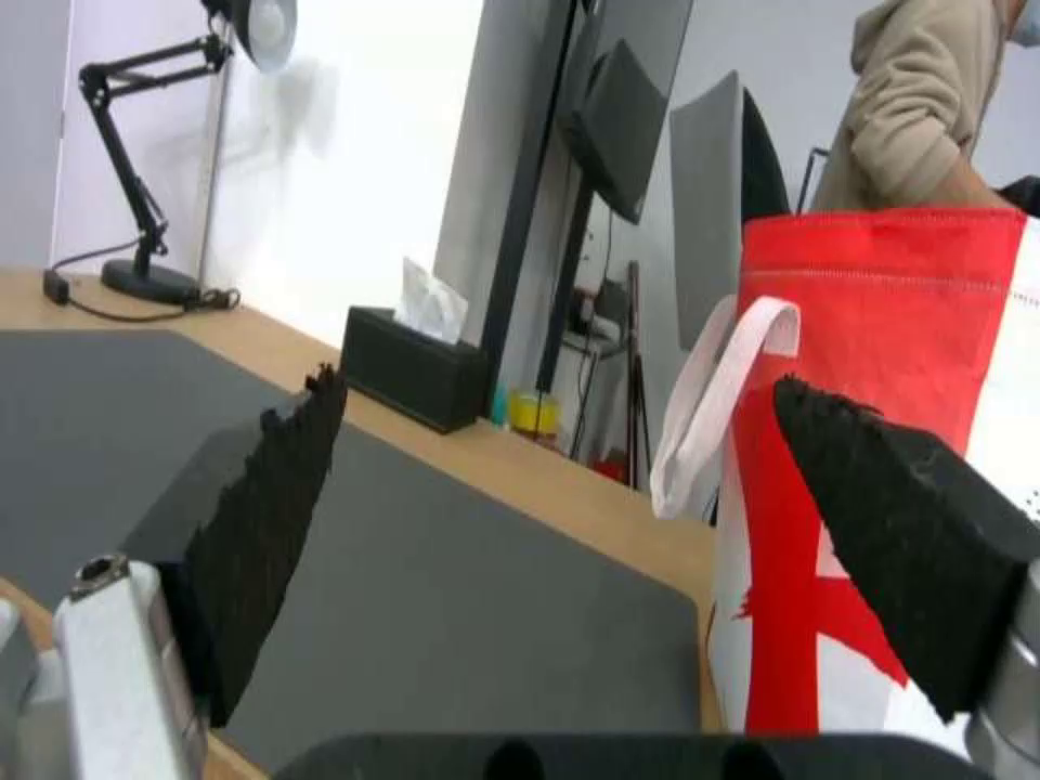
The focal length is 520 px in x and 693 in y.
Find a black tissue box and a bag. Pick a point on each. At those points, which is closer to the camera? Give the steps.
Black tissue box: pixel (424, 377), depth ≈ 78.9 cm
Bag: pixel (915, 301), depth ≈ 23.5 cm
Comparison: 23.5 < 78.9
Answer: bag
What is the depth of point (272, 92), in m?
1.040
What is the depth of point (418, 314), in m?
0.842
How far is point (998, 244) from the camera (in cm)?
21.5
